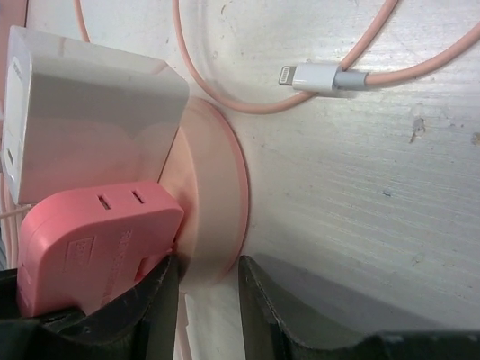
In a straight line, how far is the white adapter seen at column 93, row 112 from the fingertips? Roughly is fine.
0.07 meters
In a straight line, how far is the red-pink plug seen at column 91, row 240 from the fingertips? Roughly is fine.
0.05 meters
